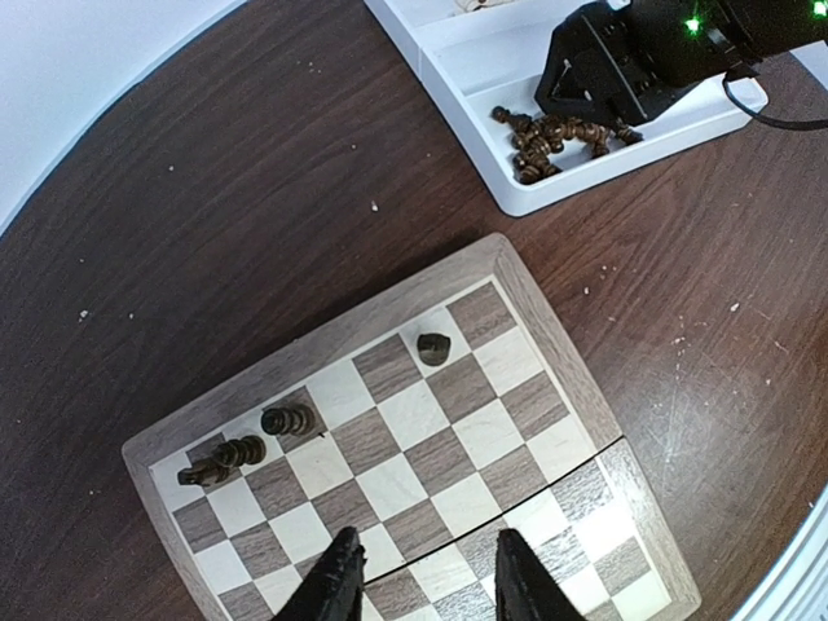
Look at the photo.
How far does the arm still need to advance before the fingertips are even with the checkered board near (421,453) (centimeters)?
12.0
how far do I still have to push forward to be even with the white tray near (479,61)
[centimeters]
30.1
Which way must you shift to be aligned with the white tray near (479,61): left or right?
right
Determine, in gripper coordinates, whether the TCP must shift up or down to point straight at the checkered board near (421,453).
down
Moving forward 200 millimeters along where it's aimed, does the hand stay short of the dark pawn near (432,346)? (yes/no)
no
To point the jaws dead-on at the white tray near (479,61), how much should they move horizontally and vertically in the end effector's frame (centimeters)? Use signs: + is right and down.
3.8, -15.2
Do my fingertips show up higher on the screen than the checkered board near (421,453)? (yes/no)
no
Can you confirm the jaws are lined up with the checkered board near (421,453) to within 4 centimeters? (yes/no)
no
